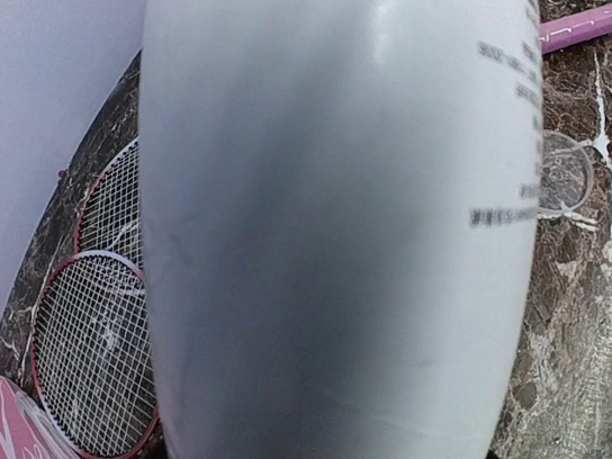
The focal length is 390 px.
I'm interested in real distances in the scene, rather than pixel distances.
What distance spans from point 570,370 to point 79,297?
435 millimetres

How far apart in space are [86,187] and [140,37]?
27.5cm

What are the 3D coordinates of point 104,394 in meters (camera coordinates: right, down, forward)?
(-0.187, 0.154, 0.303)

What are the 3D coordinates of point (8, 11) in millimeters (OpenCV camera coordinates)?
(-388, -280, 340)

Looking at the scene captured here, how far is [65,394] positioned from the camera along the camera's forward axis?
0.322 meters

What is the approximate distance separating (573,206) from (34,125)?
612mm

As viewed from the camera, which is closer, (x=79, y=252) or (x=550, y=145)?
(x=550, y=145)

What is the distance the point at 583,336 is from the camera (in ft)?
0.629

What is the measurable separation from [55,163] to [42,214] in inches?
3.04

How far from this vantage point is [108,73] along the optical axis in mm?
508

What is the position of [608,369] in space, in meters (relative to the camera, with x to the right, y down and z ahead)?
(0.187, 0.088, 0.177)

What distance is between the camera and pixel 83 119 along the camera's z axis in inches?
19.59

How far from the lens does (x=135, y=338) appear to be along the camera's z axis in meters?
0.312

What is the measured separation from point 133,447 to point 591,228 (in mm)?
392

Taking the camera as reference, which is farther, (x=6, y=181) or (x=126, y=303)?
(x=6, y=181)

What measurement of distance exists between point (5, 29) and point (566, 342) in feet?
2.166

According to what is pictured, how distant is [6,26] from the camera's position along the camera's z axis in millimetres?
346

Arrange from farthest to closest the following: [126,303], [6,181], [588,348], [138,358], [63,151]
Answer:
[63,151] → [6,181] → [126,303] → [138,358] → [588,348]

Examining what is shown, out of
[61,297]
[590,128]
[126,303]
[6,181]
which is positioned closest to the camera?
[590,128]

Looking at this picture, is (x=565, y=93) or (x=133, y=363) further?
(x=133, y=363)

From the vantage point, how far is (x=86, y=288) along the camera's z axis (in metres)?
0.355

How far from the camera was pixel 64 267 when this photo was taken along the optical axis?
1.234 ft

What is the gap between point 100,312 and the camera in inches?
13.31
